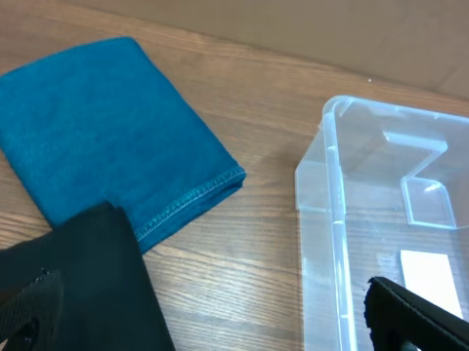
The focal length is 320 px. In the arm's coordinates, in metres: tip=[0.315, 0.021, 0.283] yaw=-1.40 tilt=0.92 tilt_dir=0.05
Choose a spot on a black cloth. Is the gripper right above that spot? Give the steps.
Black cloth: at (111, 316)
Spot straight below the gripper: (167, 318)
Error right in the image ≈ -0.054 m
Error up in the image ≈ -0.002 m
Image right, in the arm's axes = (cos(yaw), sin(yaw)) = (cos(-1.40), sin(-1.40)) = (0.170, -0.985)
Image up, in the arm's axes = (-sin(yaw), cos(yaw)) = (0.985, 0.170)
Move = error right * image right + error up * image up = -0.054 * (0.170, -0.985) + (-0.002) * (0.985, 0.170) = (-0.011, 0.053) m
Goal = tip + move = (0.315, 0.021) + (-0.011, 0.053) = (0.304, 0.074) m
Distance to move = sqrt((-0.011)^2 + 0.053^2) = 0.054 m
Lined up (within 0.02 m)? 0.054 >= 0.02, so no
